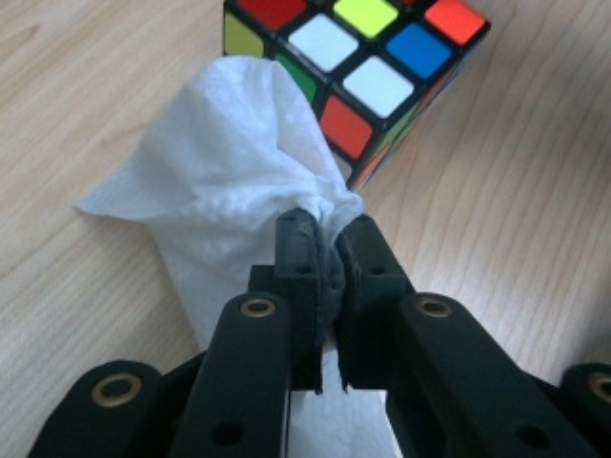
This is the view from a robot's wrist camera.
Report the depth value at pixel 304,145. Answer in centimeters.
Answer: 9.0 centimeters.
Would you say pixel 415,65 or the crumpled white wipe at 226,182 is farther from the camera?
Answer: Pixel 415,65.
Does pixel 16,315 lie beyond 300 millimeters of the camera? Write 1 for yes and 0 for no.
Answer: 0
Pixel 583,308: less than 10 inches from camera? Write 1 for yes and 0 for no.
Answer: 1
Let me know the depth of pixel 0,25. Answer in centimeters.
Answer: 15.6 centimeters.
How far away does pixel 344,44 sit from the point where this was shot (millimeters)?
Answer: 109 millimeters.
